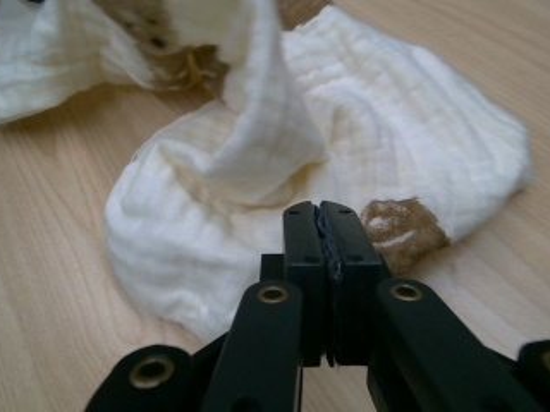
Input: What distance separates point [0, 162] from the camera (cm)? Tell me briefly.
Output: Roughly 18.2 centimetres.
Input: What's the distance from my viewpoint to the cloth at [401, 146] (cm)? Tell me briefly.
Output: Maybe 13.8 centimetres.
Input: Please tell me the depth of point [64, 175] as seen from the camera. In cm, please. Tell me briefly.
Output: Maybe 17.4 centimetres.
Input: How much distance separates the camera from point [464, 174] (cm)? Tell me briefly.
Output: About 12.4 centimetres from the camera.
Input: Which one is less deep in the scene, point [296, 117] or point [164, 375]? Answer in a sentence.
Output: It's point [164, 375].
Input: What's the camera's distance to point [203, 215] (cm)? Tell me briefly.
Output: Roughly 11.4 centimetres.
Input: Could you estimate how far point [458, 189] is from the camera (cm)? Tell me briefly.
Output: Roughly 11.9 centimetres from the viewpoint.
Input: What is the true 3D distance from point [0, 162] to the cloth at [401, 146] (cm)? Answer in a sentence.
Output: I'd say 18.5 centimetres.
